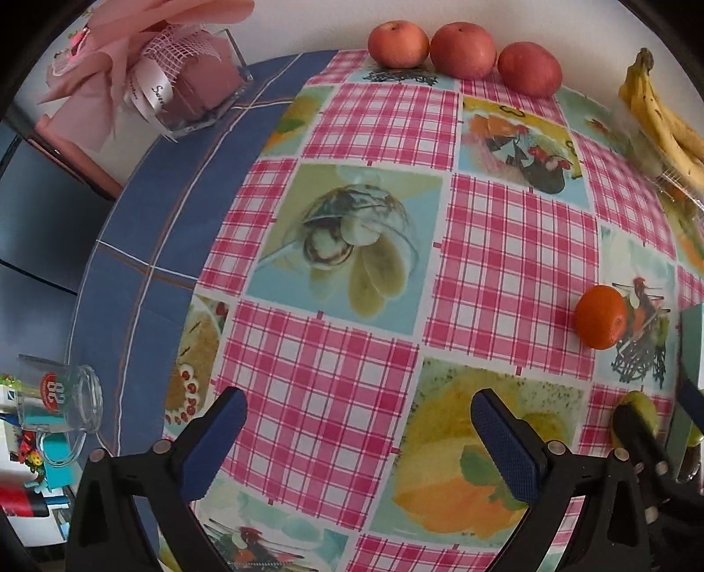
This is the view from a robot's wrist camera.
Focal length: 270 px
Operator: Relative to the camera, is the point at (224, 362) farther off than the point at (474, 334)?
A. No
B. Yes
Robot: B
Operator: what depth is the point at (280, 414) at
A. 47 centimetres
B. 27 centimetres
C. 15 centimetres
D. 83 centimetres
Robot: C
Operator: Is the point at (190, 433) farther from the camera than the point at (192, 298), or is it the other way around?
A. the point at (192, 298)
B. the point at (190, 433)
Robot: A
